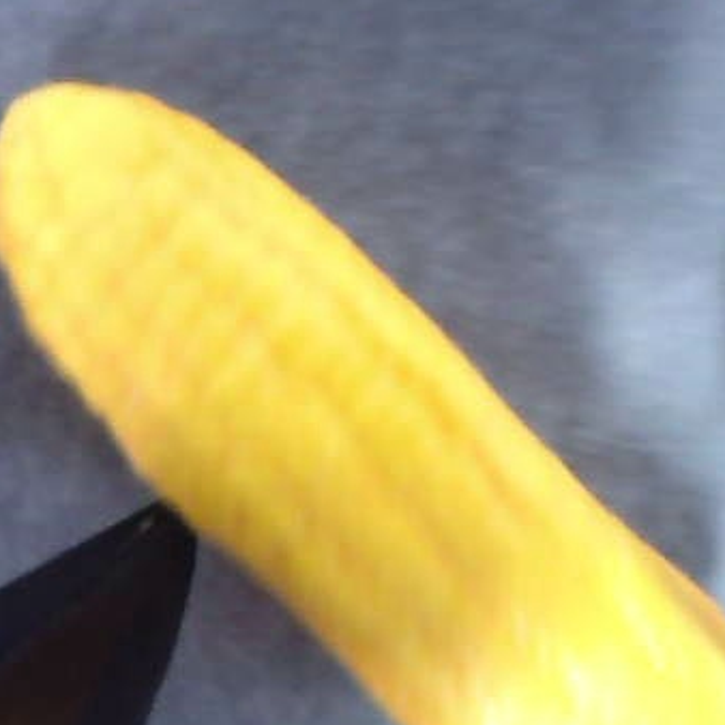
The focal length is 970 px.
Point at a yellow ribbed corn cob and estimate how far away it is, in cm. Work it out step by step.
Location: (264, 374)
Endpoints: (265, 582), (476, 371)
Size in pixels = √((476 − 265)² + (582 − 371)²) = 298 px
Real size ≈ 3.8 cm
Depth = focal length × real size ÷ size in pixels = 970 × 3.8 ÷ 298 = 12.4 cm
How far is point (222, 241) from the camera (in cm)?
11.5
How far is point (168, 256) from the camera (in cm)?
11.3
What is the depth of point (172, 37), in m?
0.139
